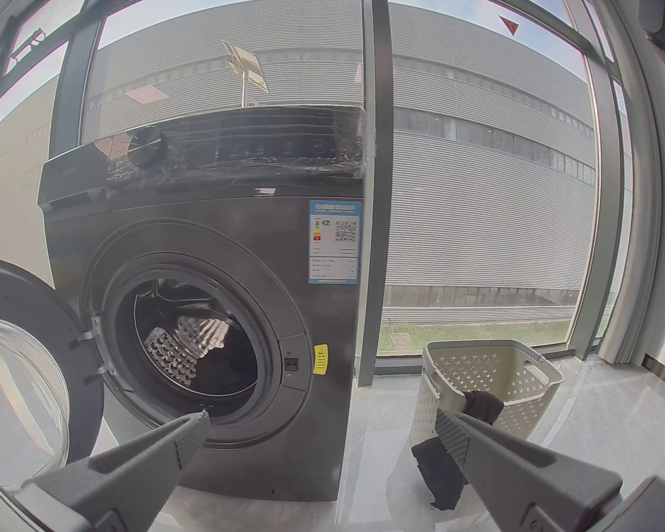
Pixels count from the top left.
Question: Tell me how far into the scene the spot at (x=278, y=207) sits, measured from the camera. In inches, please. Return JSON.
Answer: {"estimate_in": 11.9}

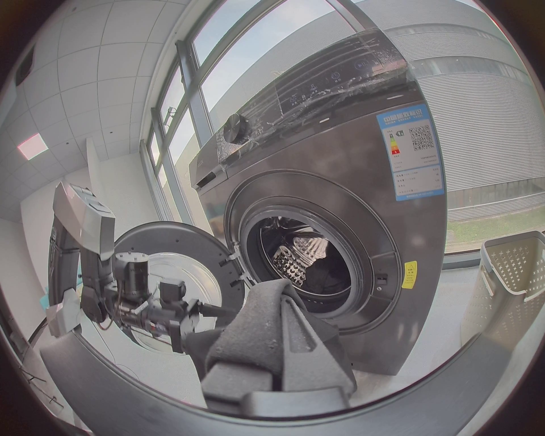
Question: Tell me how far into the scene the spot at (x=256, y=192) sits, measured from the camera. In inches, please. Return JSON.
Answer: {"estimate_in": 12.1}

